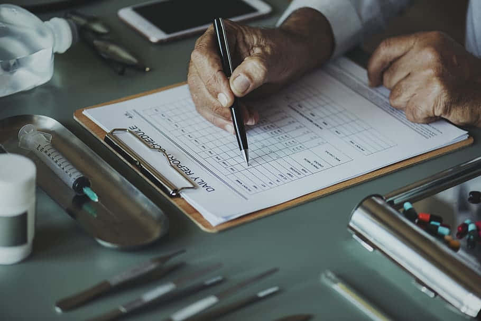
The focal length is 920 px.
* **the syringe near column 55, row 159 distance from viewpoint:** 30.8 inches
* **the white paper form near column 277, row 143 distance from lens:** 33.6 inches
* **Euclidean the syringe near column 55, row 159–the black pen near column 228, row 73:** 7.4 inches
